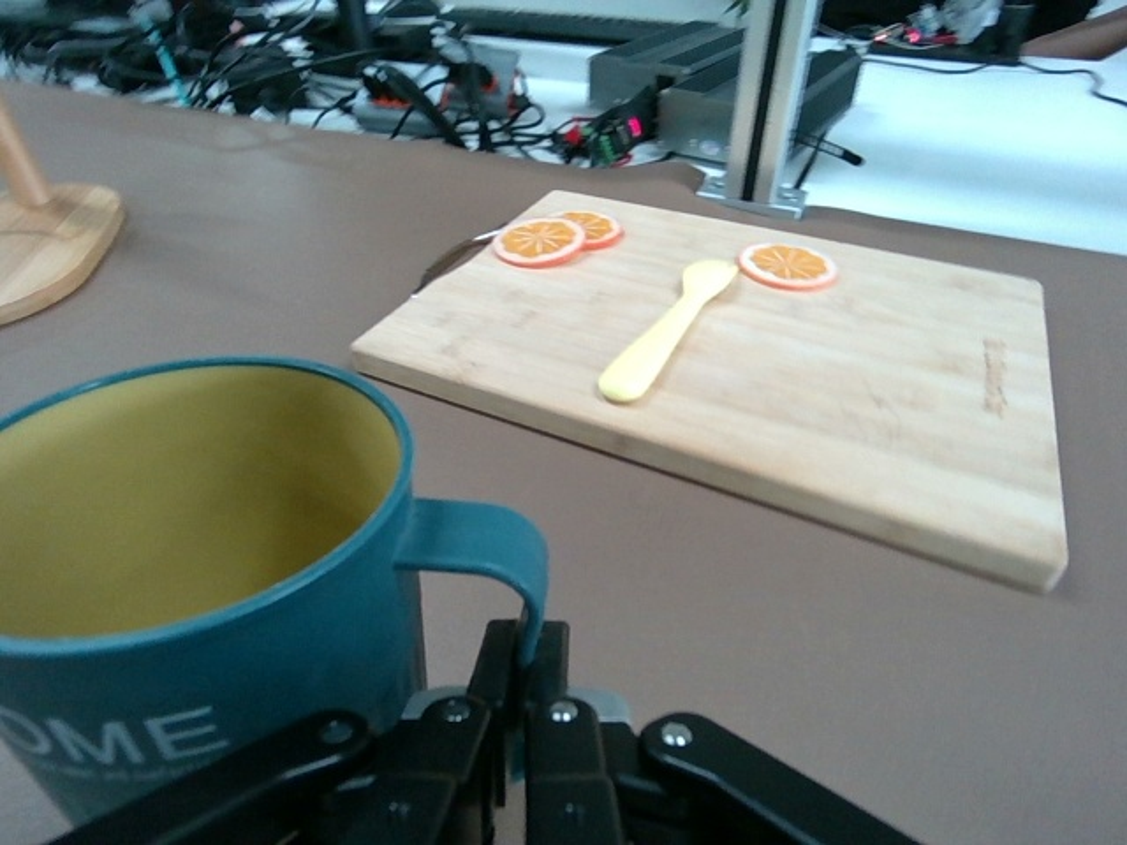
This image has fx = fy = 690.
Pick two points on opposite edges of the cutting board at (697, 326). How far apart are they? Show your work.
Actual size ≈ 32.1 cm
Edges: (478, 255), (1056, 444)
Size in pixels = sqrt((1056 - 478)^2 + (444 - 255)^2) = 608 px
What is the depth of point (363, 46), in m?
0.829
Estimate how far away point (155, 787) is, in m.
0.105
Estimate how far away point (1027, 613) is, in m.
0.249
